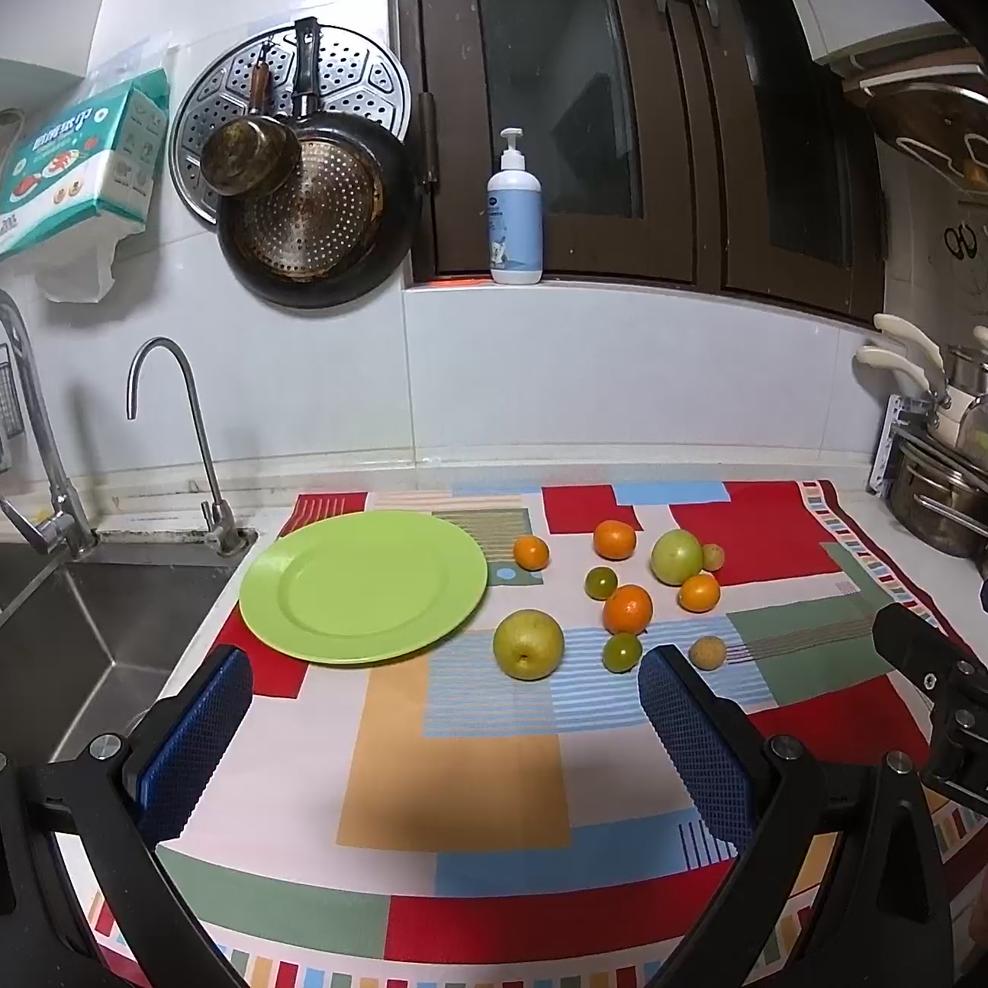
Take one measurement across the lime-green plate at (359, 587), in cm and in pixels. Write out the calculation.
Physical size ≈ 21.7 cm
Edges: (241, 612), (486, 563)
Size in pixels = √((486 - 241)² + (612 - 563)²) = 250 px
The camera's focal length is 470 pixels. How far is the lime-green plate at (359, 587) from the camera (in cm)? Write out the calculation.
Depth = focal length · physical size / size in pixels = 470 · 21.7 / 250 = 40.8 cm
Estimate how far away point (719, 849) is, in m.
0.177
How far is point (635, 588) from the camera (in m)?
0.338
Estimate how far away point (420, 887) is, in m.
0.185
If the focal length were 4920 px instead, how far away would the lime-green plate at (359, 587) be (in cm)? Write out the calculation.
Depth = focal length · physical size / size in pixels = 4920 · 21.7 / 250 = 427.1 cm
